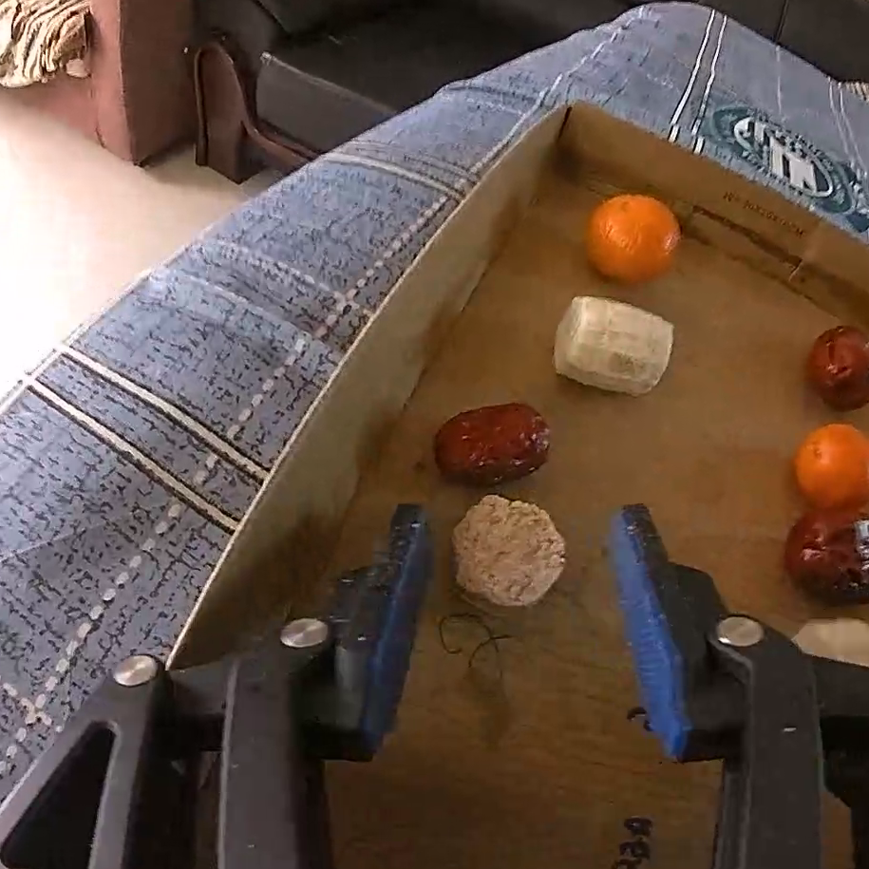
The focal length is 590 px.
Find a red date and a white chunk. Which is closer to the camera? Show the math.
Red date: at (485, 446), depth: about 14.4 cm
White chunk: at (617, 348), depth: about 16.6 cm
Depths: 14.4 < 16.6
Closer: red date
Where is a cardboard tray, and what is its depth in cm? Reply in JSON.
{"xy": [480, 836], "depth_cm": 9.7}
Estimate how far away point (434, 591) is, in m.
0.130
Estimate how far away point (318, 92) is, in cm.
98.1
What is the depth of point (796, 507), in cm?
17.5
